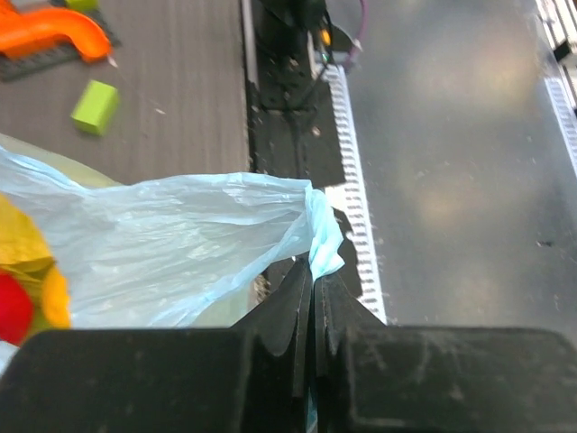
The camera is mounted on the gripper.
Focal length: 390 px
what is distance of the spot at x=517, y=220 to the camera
Somewhere near 500 mm.

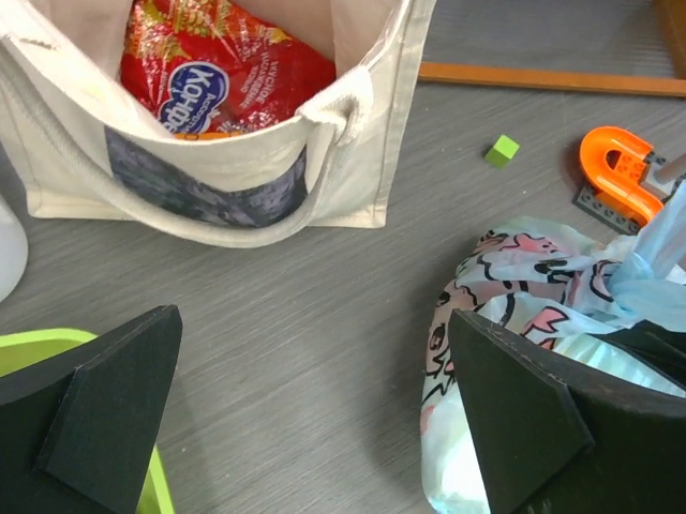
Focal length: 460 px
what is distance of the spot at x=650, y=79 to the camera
Somewhere near 622 mm.

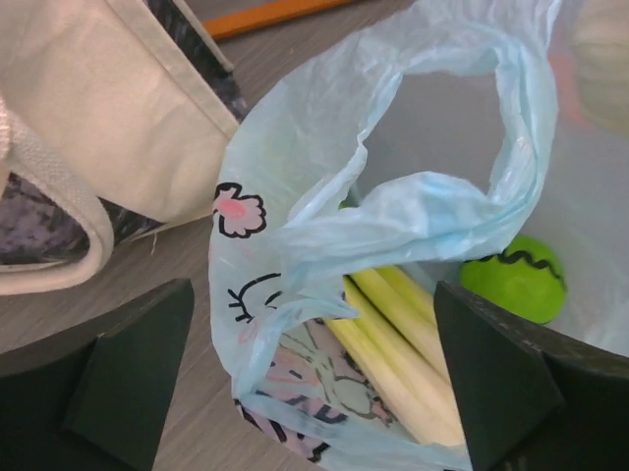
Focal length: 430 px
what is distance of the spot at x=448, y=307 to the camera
Somewhere near 131 mm.

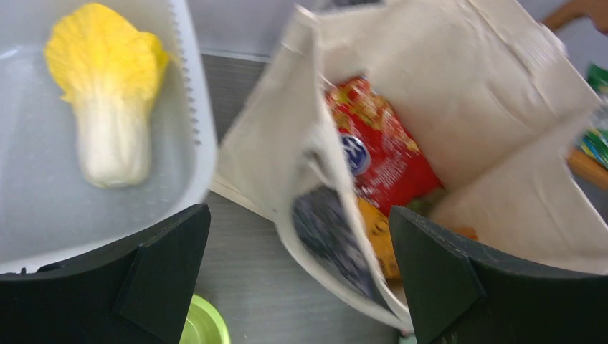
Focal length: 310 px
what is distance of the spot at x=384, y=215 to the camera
Somewhere near 404 mm.

